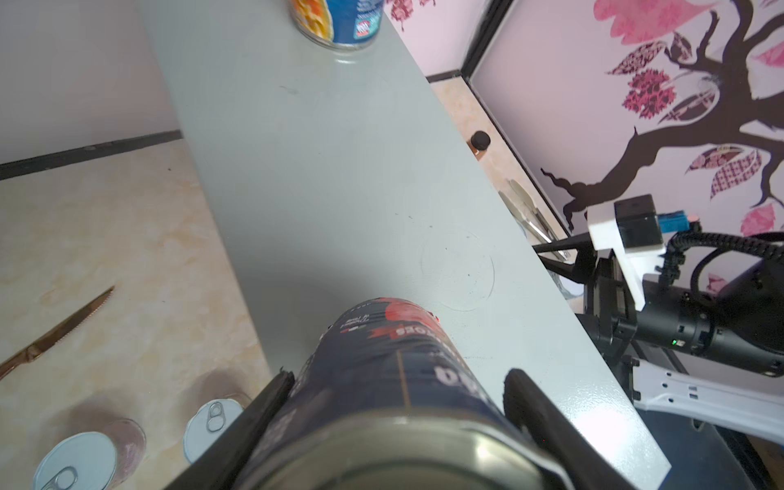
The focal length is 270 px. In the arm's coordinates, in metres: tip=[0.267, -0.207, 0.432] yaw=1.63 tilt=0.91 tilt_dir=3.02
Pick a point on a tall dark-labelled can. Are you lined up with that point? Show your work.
Tall dark-labelled can: pixel (341, 24)
Spot straight below the gripper: (362, 380)
Error right in the image ≈ -0.034 m
Error up in the image ≈ 0.249 m
Image right, in the arm's axes = (cos(yaw), sin(yaw)) = (cos(1.63), sin(1.63)) = (-0.059, 0.998)
Image up, in the arm's axes = (-sin(yaw), cos(yaw)) = (-0.998, -0.059)
Move = error right × image right + error up × image up = -0.034 × (-0.059, 0.998) + 0.249 × (-0.998, -0.059) = (-0.246, -0.049) m
New position = tip + move = (0.267, -0.207) + (-0.246, -0.049) = (0.021, -0.256) m
Length of the move = √((-0.246)² + (-0.049)²) = 0.251 m
Lined up (within 0.02 m)? 0.251 ≥ 0.02, so no
